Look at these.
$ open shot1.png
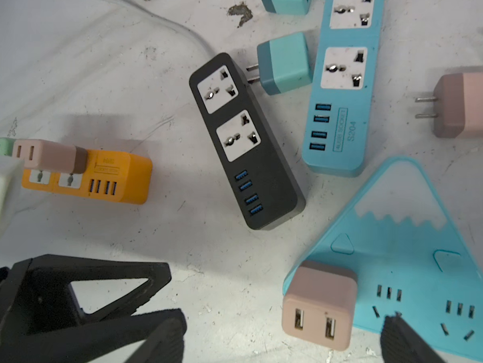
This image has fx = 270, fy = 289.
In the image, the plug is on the right.
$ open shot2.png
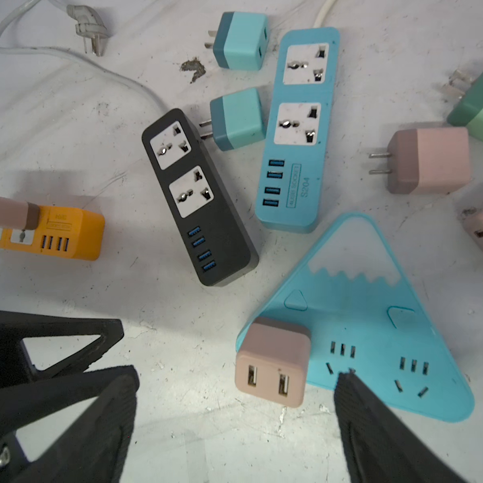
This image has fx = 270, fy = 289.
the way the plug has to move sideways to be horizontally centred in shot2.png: left.
